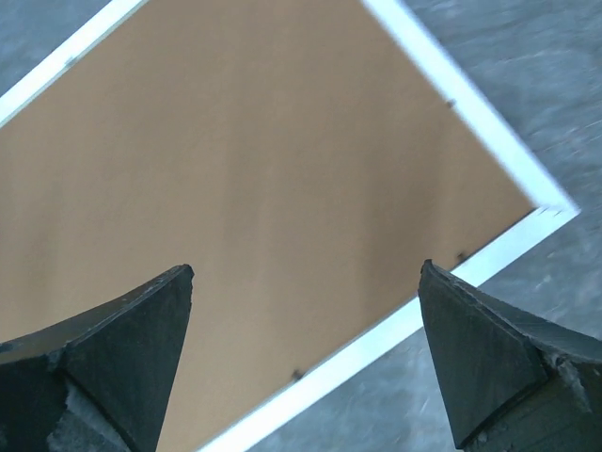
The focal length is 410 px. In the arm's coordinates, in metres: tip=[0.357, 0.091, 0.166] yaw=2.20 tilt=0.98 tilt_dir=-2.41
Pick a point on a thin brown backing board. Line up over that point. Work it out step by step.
Thin brown backing board: at (245, 146)
Spot straight below the gripper: (338, 267)
Gap right in the image ~ -0.073 m
Gap up in the image ~ 0.095 m
Image right, in the arm's axes = (cos(yaw), sin(yaw)) = (cos(2.20), sin(2.20)) = (-0.589, 0.808)
Image up, in the arm's axes = (-sin(yaw), cos(yaw)) = (-0.808, -0.589)
Move = gap right * image right + gap up * image up = -0.073 * (-0.589, 0.808) + 0.095 * (-0.808, -0.589) = (-0.034, -0.115) m
Target = tip + move = (0.357, 0.091) + (-0.034, -0.115) = (0.323, -0.024) m
Length of the move = sqrt((-0.034)**2 + (-0.115)**2) = 0.120 m
Lined up to begin with (within 0.02 m)? 0.120 >= 0.02, so no
